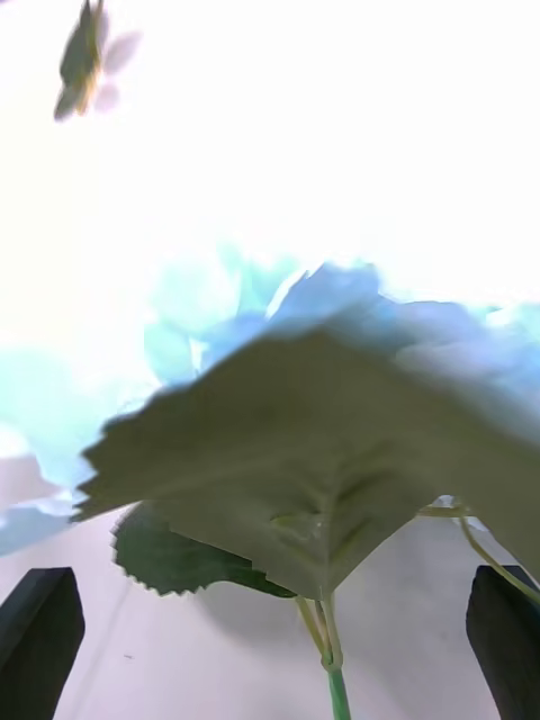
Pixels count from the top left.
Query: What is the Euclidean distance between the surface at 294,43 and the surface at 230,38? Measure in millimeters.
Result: Roughly 56 millimeters
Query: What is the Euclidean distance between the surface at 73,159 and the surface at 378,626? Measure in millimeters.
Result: Roughly 360 millimeters
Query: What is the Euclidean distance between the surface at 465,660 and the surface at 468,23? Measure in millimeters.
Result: Roughly 238 millimeters
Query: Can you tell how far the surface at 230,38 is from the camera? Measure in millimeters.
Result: Roughly 270 millimeters
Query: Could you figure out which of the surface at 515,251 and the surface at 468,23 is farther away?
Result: The surface at 468,23
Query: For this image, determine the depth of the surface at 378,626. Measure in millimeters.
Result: Roughly 142 millimeters
